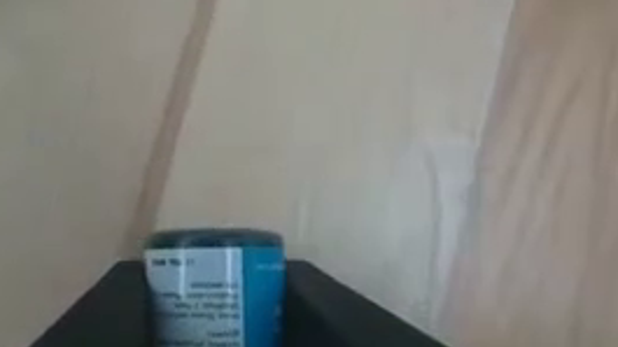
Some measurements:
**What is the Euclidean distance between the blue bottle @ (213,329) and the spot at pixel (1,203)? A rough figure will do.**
4 cm

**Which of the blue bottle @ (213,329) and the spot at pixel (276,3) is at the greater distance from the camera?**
the spot at pixel (276,3)

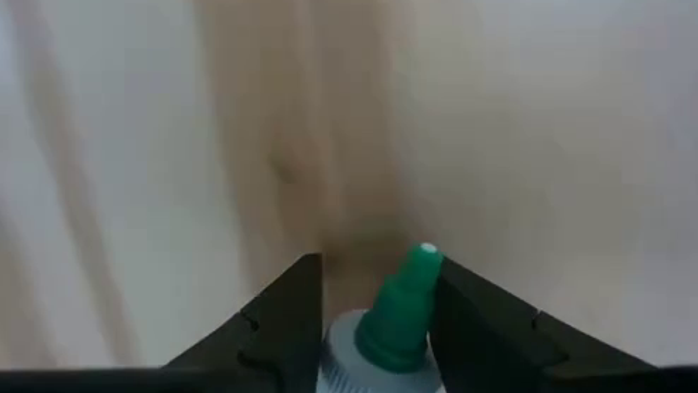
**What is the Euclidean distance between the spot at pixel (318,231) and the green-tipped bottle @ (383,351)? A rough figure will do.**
3 cm

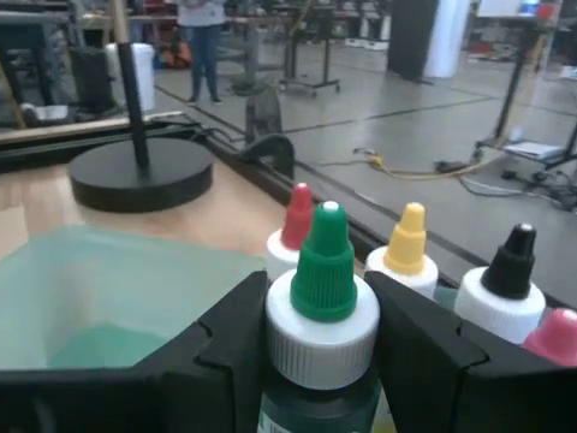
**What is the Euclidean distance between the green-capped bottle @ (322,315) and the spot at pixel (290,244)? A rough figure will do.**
7 cm

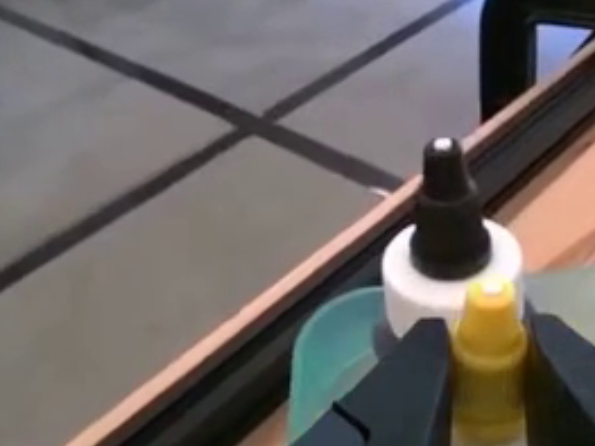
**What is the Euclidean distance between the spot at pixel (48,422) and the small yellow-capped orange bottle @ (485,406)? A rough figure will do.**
138 cm

